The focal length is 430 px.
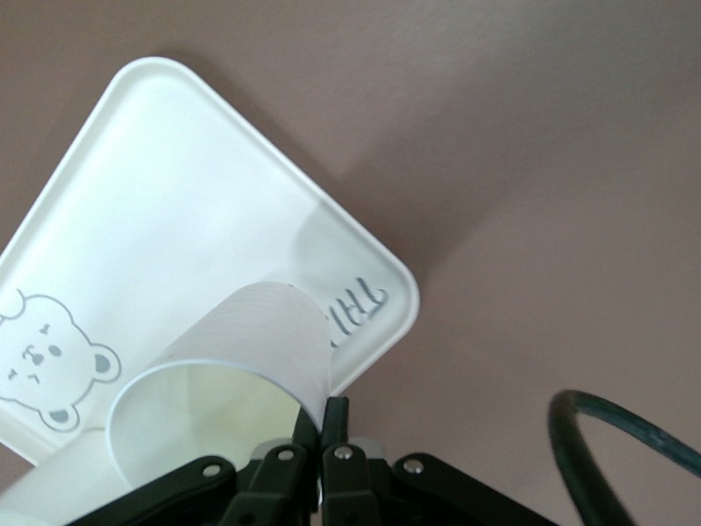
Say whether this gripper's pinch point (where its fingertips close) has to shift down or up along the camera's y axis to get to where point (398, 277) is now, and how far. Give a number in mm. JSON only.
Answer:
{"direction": "up", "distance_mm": 52}

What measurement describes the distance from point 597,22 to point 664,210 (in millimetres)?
111

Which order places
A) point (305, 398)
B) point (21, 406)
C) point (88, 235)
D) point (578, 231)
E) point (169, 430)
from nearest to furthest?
point (305, 398), point (169, 430), point (578, 231), point (88, 235), point (21, 406)

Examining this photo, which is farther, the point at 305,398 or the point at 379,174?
the point at 379,174

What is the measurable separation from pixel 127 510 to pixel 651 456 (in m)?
0.331

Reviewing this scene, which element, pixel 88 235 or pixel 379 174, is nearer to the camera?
pixel 379 174

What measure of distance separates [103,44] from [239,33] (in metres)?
0.080

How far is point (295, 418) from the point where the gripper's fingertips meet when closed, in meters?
0.042

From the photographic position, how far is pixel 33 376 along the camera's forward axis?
0.316 meters

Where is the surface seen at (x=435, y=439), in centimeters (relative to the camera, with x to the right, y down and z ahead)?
(5.9, 12.5, 30.1)

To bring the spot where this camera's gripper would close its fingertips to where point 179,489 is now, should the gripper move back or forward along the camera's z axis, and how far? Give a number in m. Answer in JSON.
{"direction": "back", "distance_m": 0.063}

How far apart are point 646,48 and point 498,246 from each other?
0.410 ft

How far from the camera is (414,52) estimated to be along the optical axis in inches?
8.93

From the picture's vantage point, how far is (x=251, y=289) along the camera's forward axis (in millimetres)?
200

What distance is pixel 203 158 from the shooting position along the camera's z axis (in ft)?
0.821

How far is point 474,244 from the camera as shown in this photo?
0.256m

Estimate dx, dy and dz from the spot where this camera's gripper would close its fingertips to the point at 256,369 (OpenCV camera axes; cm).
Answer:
(-1.9, -2.8, -3.4)

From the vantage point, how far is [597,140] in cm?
23.3

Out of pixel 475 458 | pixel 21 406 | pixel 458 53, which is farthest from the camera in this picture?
pixel 21 406

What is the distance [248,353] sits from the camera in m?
0.137

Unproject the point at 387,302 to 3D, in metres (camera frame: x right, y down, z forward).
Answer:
(0.021, 0.024, 0.267)

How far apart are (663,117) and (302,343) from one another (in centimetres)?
22.5

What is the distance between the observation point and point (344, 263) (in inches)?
10.31

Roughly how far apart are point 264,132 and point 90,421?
26.4 cm

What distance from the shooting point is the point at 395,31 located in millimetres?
225

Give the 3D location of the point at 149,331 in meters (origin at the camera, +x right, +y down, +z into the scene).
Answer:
(-0.142, 0.047, 0.294)

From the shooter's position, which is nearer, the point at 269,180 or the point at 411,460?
the point at 411,460
